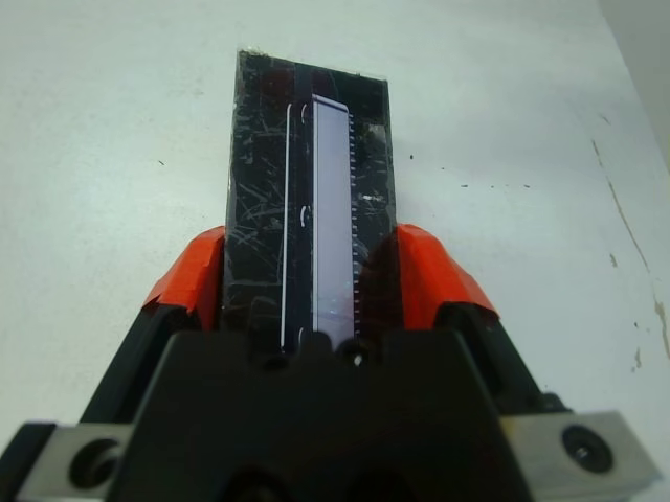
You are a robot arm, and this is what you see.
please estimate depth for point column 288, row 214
4.4 inches

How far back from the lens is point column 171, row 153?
6.7 inches

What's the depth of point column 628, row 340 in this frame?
7.0 inches

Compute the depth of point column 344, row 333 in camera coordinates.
4.1 inches

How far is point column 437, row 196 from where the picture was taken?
7.3 inches

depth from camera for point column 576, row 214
7.8 inches

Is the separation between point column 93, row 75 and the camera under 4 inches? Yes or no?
no

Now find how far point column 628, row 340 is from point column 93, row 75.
13.5 inches

